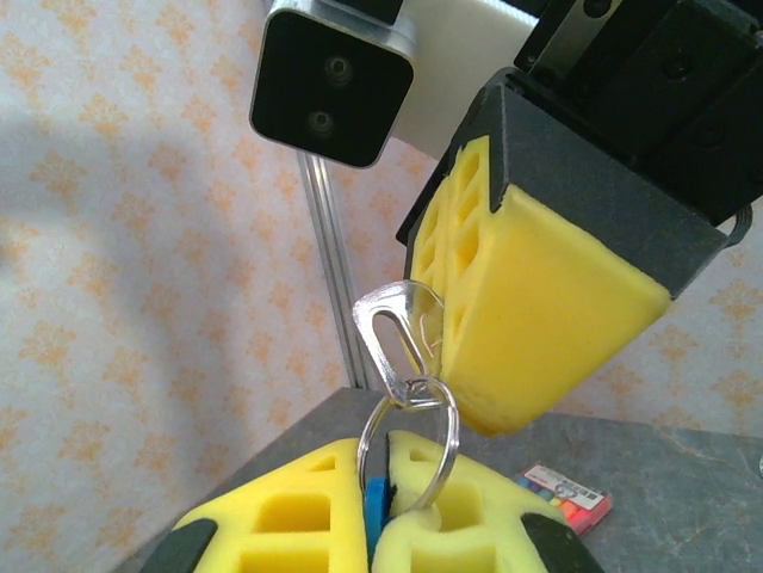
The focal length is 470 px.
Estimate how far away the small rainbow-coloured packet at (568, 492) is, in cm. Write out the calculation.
Physical span ≈ 9.3 cm
Edge pixels: (535, 465), (600, 519)
Span in the image = √((600 - 535)² + (519 - 465)²) = 85 px
Depth = focal length × physical span / span in the image = 470 × 9.3 / 85 = 51.4 cm
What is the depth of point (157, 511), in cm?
62.6
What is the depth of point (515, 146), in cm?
8.9
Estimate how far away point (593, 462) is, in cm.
58.3
